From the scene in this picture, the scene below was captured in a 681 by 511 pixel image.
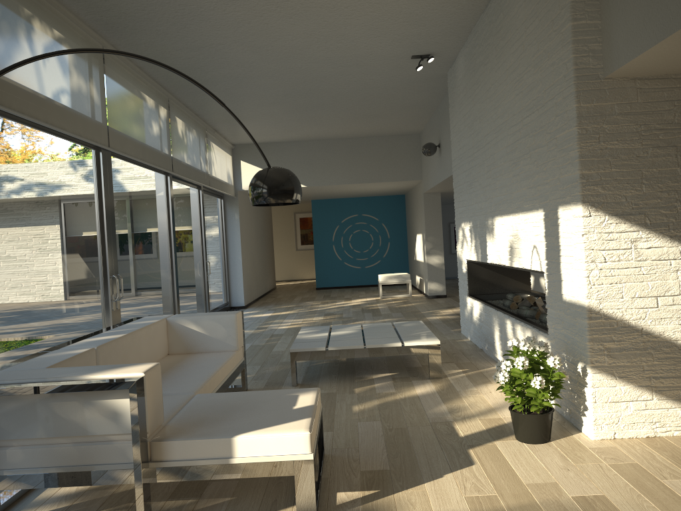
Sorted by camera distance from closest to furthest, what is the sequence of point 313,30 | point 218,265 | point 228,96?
point 313,30
point 228,96
point 218,265

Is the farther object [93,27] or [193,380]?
[93,27]

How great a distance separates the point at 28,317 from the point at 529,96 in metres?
3.62

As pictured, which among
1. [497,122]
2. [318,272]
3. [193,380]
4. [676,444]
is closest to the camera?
[676,444]

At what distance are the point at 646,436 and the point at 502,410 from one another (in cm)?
88

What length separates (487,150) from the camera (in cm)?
522

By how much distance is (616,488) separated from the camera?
261cm

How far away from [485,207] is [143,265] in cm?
348

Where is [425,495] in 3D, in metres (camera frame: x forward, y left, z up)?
(2.64, -0.38, -1.11)

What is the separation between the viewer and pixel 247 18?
4918 millimetres

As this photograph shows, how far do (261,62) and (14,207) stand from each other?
10.2 feet

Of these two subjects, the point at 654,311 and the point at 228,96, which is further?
the point at 228,96

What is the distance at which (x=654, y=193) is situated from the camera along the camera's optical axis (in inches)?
125

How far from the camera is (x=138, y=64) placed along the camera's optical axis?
5938 mm

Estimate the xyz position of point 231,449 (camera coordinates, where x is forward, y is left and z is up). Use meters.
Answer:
(2.47, 0.46, -0.84)

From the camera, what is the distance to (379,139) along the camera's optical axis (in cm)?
1089

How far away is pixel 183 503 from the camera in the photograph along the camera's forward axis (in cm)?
270

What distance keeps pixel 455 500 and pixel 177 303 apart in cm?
511

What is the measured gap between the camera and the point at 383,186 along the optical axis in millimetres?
11811

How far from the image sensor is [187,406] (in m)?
2.96

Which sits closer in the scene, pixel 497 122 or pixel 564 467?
pixel 564 467

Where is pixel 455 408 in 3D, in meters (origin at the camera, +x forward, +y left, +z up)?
(3.93, -0.77, -1.07)

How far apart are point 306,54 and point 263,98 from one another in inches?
71.0
